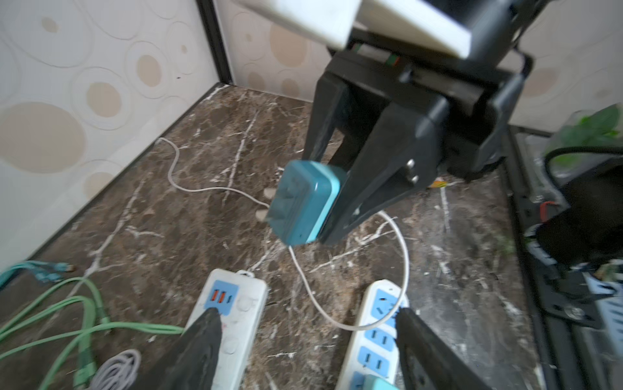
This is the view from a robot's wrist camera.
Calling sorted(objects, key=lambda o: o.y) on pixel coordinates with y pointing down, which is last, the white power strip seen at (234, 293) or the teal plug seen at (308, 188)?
the white power strip
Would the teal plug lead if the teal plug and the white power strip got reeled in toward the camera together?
yes
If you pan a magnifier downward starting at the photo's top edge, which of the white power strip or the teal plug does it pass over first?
the teal plug
